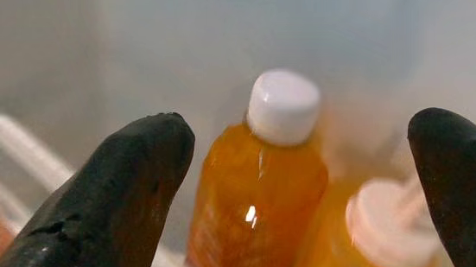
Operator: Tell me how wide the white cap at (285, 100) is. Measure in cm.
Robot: 2.9cm.
